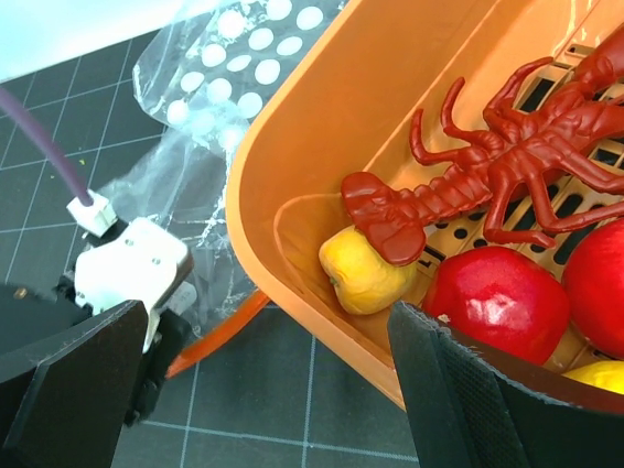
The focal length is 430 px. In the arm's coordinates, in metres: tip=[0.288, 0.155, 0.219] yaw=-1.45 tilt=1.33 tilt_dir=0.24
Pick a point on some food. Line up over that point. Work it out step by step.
Food: pixel (490, 292)
Where the gripper would land: (387, 393)
Gap right in the image ≈ 0.076 m
Gap up in the image ≈ 0.035 m
Image right, in the arm's axes = (cos(yaw), sin(yaw)) = (cos(-1.45), sin(-1.45)) = (0.121, -0.993)
Image up, in the arm's axes = (-sin(yaw), cos(yaw)) = (0.993, 0.121)
Move = gap right × image right + gap up × image up = 0.076 × (0.121, -0.993) + 0.035 × (0.993, 0.121) = (0.044, -0.071) m
Goal = tip + move = (0.288, 0.155) + (0.044, -0.071) = (0.332, 0.084) m
Length of the move = √(0.044² + (-0.071)²) = 0.084 m
Lined up already (within 0.02 m)? 0.084 ≥ 0.02, so no
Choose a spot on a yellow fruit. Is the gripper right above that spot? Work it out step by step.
Yellow fruit: pixel (367, 283)
Where the gripper would land: (387, 393)
Gap right in the image ≈ 0.010 m (as if seen from straight overhead; perspective puts the point's pixel left of the landing spot)
Gap up in the image ≈ 0.056 m
Image right, in the arm's axes = (cos(yaw), sin(yaw)) = (cos(-1.45), sin(-1.45)) = (0.121, -0.993)
Image up, in the arm's axes = (-sin(yaw), cos(yaw)) = (0.993, 0.121)
Move = gap right × image right + gap up × image up = 0.010 × (0.121, -0.993) + 0.056 × (0.993, 0.121) = (0.057, -0.003) m
Goal = tip + move = (0.288, 0.155) + (0.057, -0.003) = (0.345, 0.152) m
Length of the move = √(0.057² + (-0.003)²) = 0.057 m
Lined up (within 0.02 m)? 0.057 ≥ 0.02, so no
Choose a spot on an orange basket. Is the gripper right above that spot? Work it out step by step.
Orange basket: pixel (389, 57)
Where the gripper would land: (387, 393)
Gap right in the image ≈ 0.047 m
Gap up in the image ≈ 0.190 m
Image right, in the arm's axes = (cos(yaw), sin(yaw)) = (cos(-1.45), sin(-1.45)) = (0.121, -0.993)
Image up, in the arm's axes = (-sin(yaw), cos(yaw)) = (0.993, 0.121)
Move = gap right × image right + gap up × image up = 0.047 × (0.121, -0.993) + 0.190 × (0.993, 0.121) = (0.194, -0.024) m
Goal = tip + move = (0.288, 0.155) + (0.194, -0.024) = (0.482, 0.131) m
Length of the move = √(0.194² + (-0.024)²) = 0.195 m
Lined up (within 0.02 m)? 0.195 ≥ 0.02, so no
